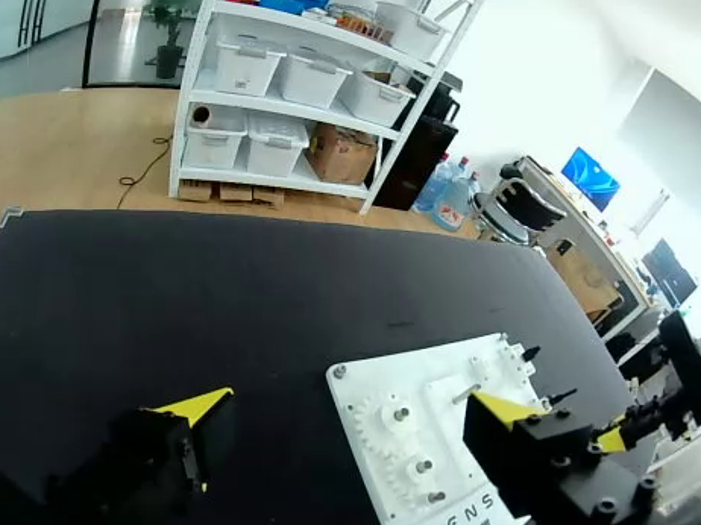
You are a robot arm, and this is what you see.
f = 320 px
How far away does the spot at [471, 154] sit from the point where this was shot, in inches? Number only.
94.6
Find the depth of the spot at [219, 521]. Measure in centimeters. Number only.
16.1
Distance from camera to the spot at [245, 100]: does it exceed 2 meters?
no
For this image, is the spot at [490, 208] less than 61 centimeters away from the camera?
no
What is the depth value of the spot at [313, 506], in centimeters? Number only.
19.8
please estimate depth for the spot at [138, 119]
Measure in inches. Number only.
64.9
